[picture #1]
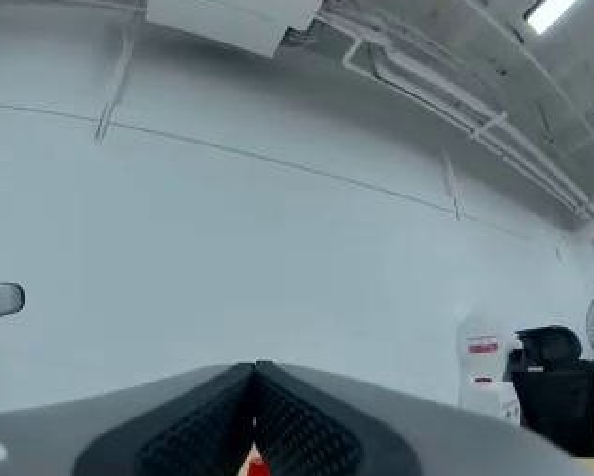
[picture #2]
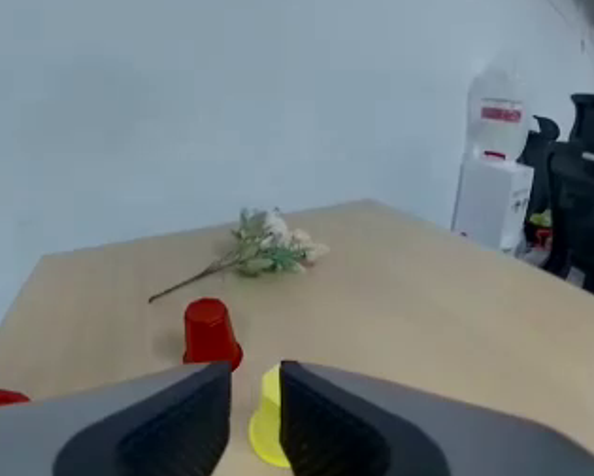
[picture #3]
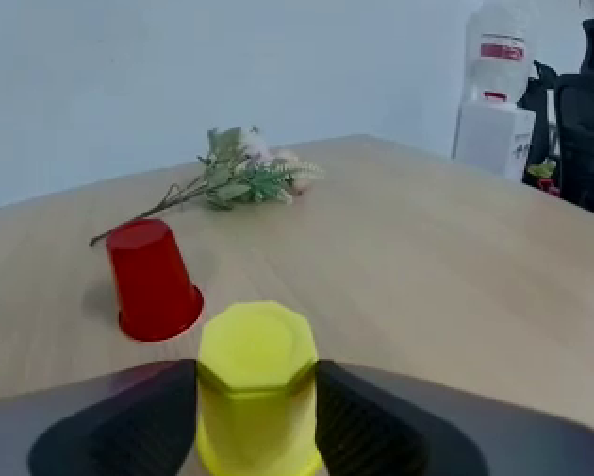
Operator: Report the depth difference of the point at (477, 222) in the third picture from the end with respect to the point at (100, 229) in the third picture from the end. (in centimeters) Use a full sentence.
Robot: The point at (477, 222) in the third picture from the end is more remote from the camera than the point at (100, 229) in the third picture from the end by 136 cm.
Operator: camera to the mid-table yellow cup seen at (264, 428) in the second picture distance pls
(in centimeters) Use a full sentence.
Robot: The distance between the lens and the mid-table yellow cup seen at (264, 428) in the second picture is 21 cm.
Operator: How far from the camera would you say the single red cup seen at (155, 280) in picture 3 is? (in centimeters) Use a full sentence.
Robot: The depth of the single red cup seen at (155, 280) in picture 3 is 18 cm.
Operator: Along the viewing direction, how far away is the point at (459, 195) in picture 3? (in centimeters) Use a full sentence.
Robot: The point at (459, 195) in picture 3 is at a depth of 45 cm.
